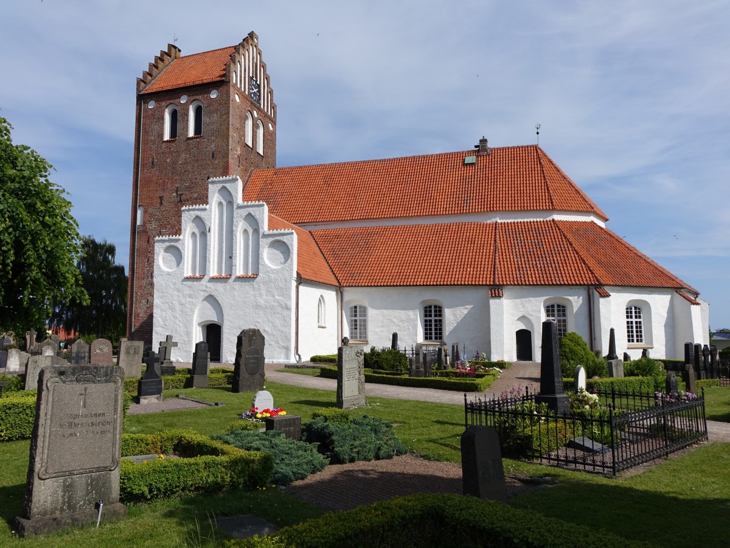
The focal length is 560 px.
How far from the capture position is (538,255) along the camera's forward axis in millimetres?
26062

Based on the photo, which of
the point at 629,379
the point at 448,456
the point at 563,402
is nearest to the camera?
the point at 448,456

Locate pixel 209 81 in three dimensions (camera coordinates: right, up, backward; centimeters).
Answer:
(-856, 1060, -3100)

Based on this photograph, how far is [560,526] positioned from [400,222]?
88.6 feet

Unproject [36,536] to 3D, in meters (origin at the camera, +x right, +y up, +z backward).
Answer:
(-3.10, -2.47, -5.30)

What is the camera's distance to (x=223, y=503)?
20.4ft

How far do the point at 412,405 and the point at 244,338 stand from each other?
5.26 m

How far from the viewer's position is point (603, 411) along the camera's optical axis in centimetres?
1013

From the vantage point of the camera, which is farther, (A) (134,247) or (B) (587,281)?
(A) (134,247)

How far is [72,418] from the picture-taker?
576cm

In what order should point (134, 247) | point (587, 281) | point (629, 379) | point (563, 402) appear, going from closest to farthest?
point (563, 402) → point (629, 379) → point (587, 281) → point (134, 247)

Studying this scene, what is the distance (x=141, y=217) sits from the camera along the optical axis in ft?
104

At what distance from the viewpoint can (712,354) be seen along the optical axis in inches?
813

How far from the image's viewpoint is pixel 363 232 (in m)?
30.5

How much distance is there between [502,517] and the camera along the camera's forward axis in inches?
163

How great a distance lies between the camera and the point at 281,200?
107 feet

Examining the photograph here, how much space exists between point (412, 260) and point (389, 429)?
18449 millimetres

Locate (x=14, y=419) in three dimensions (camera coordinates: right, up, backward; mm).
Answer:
(-6087, -2518, -9773)

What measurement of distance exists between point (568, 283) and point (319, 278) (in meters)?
11.0

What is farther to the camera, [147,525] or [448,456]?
[448,456]

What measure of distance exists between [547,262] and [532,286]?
5.21ft

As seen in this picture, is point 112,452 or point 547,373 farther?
point 547,373

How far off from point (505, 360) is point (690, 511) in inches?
724
